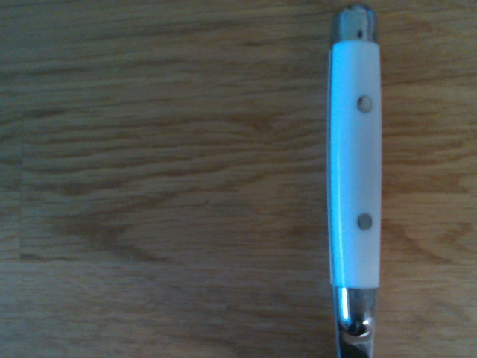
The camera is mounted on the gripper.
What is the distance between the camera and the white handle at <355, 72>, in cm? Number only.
13.2

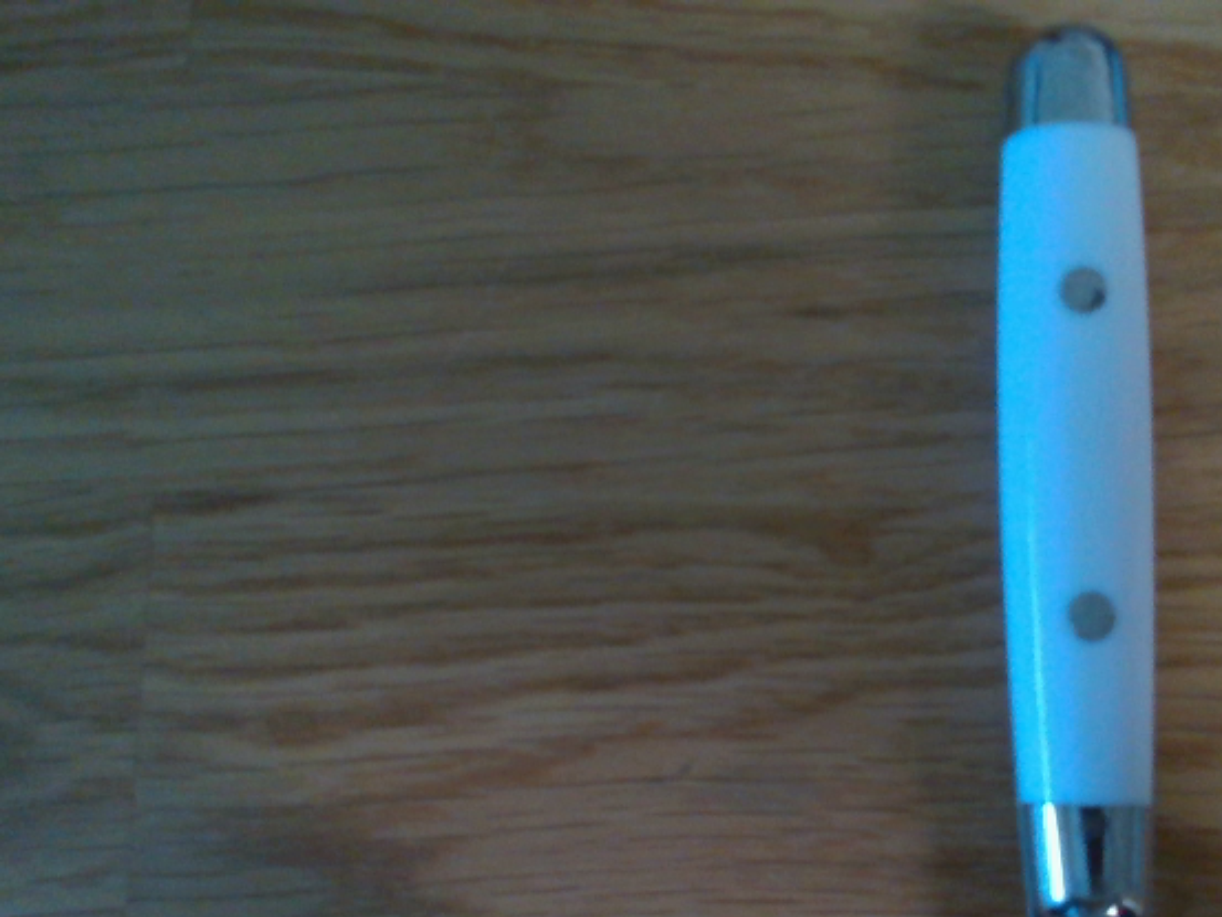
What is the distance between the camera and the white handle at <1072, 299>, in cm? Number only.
14.0

